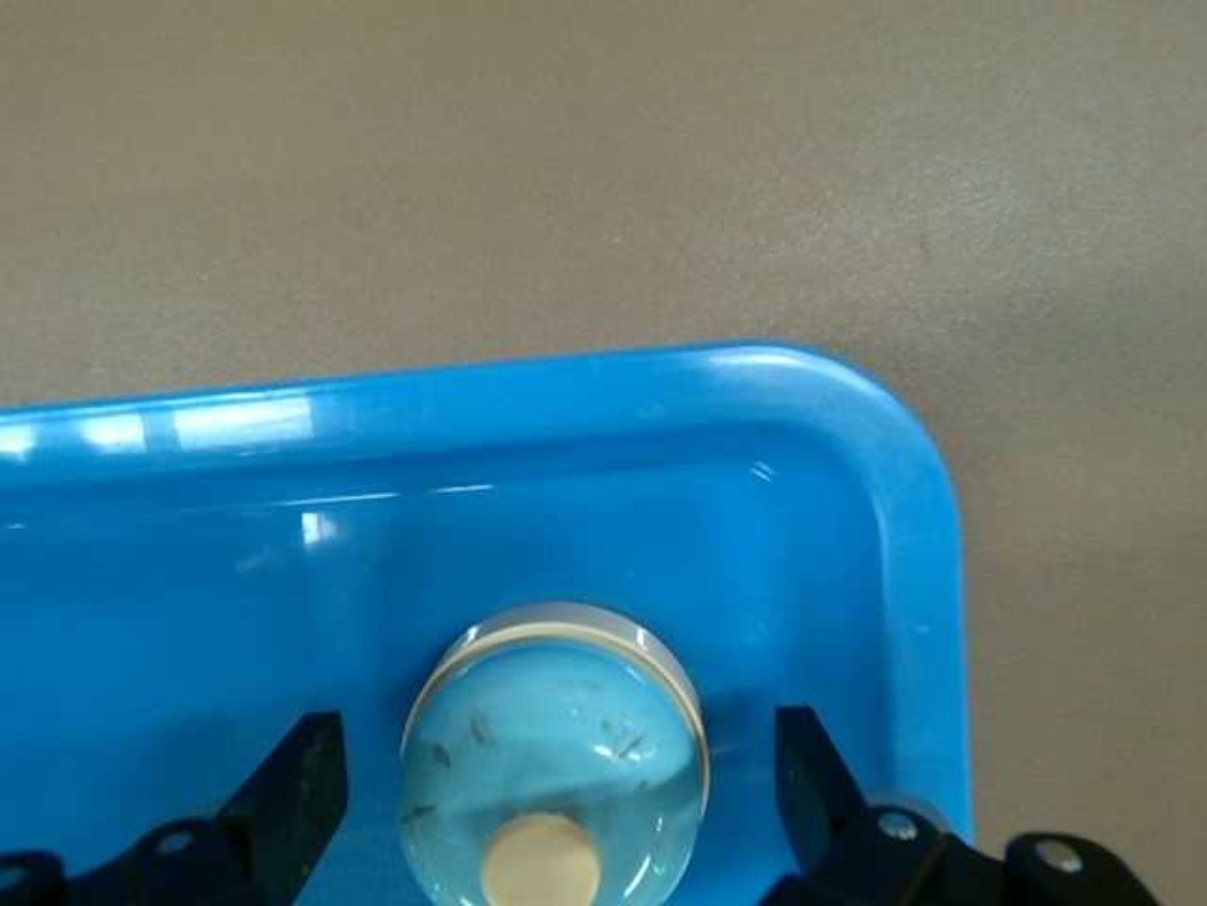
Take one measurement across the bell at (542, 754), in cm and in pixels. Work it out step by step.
Real size ≈ 5.8 cm
Edges: (400, 754), (708, 754)
Size in pixels = 708 - 400 = 308 px
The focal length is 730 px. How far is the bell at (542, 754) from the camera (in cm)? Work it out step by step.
Distance = focal length × real size / size in pixels = 730 × 5.8 / 308 = 13.7 cm
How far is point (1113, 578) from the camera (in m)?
0.16
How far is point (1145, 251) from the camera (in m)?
0.15
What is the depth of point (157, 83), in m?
0.15
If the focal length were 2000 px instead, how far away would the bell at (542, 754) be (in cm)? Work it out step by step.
Distance = focal length × real size / size in pixels = 2000 × 5.8 / 308 = 37.7 cm
